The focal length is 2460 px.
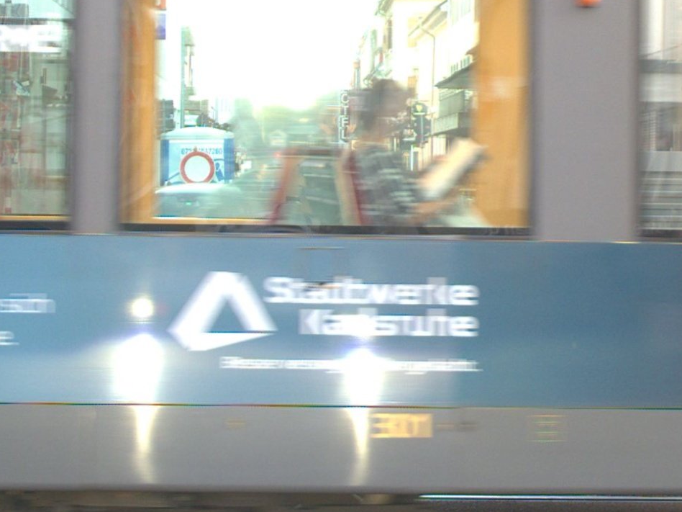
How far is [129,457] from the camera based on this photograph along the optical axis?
9.45m

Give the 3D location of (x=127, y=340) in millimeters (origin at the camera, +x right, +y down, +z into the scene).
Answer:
(-817, 318, 9436)

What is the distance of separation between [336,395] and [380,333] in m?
0.30

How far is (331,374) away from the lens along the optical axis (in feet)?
31.1

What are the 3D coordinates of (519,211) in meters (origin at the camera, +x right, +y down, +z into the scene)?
(0.71, -0.18, 9.77)

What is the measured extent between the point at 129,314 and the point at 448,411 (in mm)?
1278

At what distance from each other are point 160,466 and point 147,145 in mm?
1223

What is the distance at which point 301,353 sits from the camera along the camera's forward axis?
9.48m

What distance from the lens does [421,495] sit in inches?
373

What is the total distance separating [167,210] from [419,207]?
978mm

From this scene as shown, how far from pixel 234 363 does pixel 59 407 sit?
2.27 feet

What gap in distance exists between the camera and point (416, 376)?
375 inches

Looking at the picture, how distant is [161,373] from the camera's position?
372 inches

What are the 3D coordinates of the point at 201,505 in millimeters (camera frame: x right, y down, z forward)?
(-547, 971, 9668)

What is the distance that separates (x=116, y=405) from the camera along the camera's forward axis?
947 cm

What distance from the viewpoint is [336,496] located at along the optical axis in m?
9.53

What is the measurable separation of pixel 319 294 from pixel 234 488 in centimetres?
80

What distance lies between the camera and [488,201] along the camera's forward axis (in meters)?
9.98
